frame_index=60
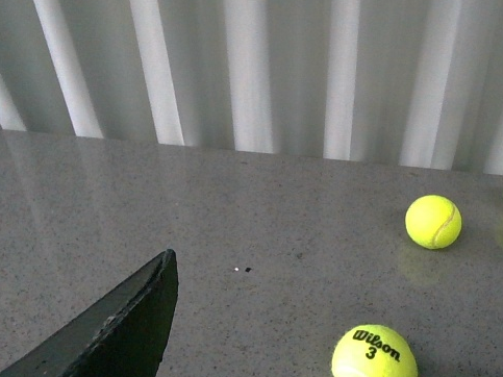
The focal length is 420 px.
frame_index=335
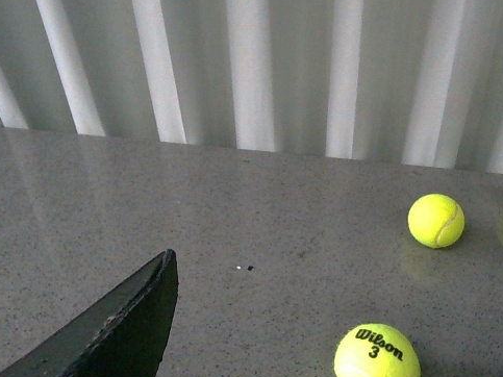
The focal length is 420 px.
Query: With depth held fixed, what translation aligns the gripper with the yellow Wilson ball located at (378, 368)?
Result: right 4.7 cm / down 21.5 cm
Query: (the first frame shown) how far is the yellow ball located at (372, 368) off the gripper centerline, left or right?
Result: right 4.3 cm
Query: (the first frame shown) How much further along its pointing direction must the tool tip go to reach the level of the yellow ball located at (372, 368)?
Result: about 12.6 cm
